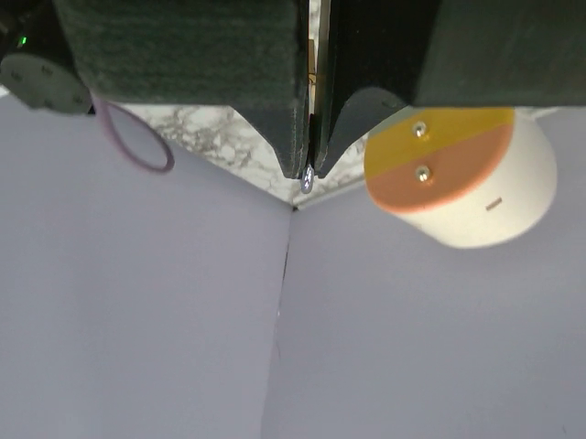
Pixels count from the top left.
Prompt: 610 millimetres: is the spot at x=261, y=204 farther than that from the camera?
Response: yes

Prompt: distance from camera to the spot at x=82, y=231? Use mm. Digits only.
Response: 722

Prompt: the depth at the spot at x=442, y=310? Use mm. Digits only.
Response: 638

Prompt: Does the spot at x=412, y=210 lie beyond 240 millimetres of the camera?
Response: yes

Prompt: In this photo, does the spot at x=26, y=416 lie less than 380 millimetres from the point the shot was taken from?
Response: no

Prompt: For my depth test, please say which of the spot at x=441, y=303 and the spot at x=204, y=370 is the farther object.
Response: spot at x=204, y=370

